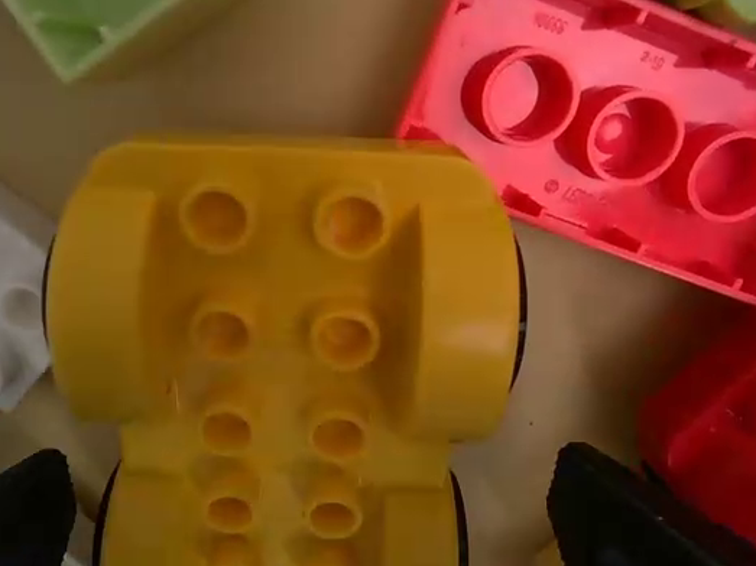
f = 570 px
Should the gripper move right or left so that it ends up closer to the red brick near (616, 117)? right
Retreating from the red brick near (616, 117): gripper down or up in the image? down
